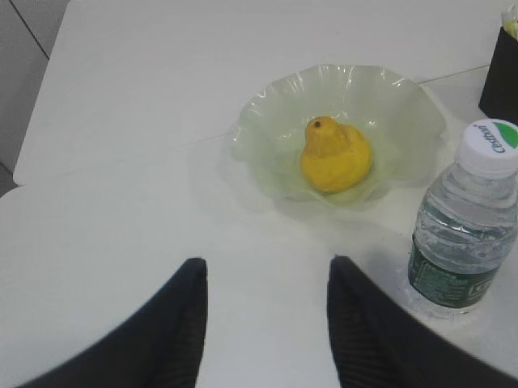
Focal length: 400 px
**Question:** In the direction the gripper is pointing, how far off is the plate at x=405, y=105?
(a) 22 in
(b) 14 in
(c) 5 in
(d) 9 in
**Answer:** b

**Question:** am i left of the plate at x=405, y=105
(a) No
(b) Yes
**Answer:** b

